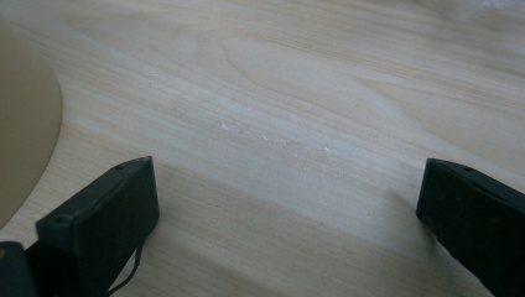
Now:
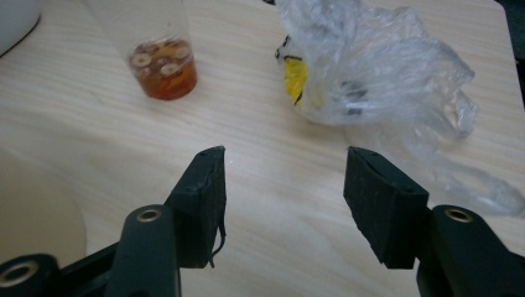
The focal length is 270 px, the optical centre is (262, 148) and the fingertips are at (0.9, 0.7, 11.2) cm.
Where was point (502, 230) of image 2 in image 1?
out of view
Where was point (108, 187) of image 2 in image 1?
[91, 48]
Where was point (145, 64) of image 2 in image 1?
out of view
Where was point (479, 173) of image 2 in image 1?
out of view
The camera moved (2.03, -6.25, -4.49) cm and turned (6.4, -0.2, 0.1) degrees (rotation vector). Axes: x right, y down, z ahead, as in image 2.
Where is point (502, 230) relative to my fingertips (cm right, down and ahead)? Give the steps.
In image 1: out of view, so can't triangulate
Estimated depth ~ 16.8 cm
Right of the camera ~ 15.1 cm
Down from the camera ~ 5.2 cm
From the fingertips = (right, down, depth) - fingertips = (15.1, 5.2, 16.8) - (0.9, 0.7, 11.2) = (14.2, 4.5, 5.6) cm
Between the fingers? no
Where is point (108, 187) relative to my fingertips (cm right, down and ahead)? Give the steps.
In image 1: (91, 48)
Lens distortion: small
Without the rotation = (91, 48) rotated by (-6.4, 0.2, -0.1) degrees = (98, 82)
Disparity in y = 82 - 187 = -105 px
Pixels from centre = 82 - 148 = -66 px
Depth = (focal length * move down - pixels from centre * move ahead) / disparity = (270 * (-6.25) - (-66) * (-4.49)) / (-105) = (-1687.5 - 296.34) / (-105) = -1983.84 / (-105) = 18.9 cm
Right of the camera = (x - centre x) * depth / focal length = (108 - 262) * 18.9 / 270 = -10.8 cm
Down from the camera = (y - centre y) * depth / focal length = (187 - 148) * 18.9 / 270 = 2.7 cm
From the fingertips = (right, down, depth) - fingertips = (-10.8, 2.7, 18.9) - (0.9, 0.7, 11.2) = (-11.7, 2.0, 7.7) cm
Between the fingers? no
